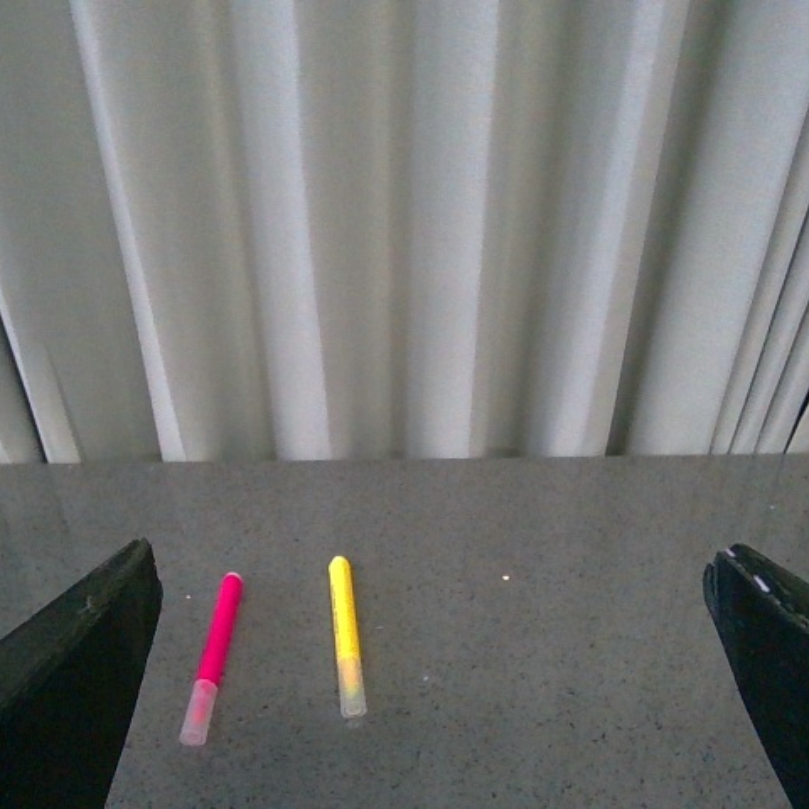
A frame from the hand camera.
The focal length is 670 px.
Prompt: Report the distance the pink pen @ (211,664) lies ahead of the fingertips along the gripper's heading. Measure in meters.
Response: ~0.216m

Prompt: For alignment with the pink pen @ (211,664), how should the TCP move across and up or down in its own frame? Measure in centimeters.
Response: left: 11.0cm; down: 28.8cm

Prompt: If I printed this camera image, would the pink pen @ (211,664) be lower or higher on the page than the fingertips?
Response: lower

